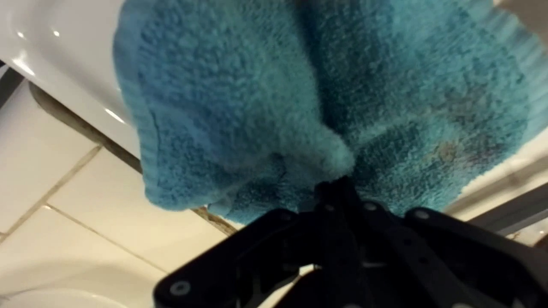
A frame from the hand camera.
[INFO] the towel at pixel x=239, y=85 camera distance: 114 mm
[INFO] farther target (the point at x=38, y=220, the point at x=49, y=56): the point at x=38, y=220
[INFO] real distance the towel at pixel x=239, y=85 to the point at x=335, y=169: 57 mm
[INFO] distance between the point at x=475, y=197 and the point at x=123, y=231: 238 mm
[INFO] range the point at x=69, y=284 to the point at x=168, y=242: 87 mm
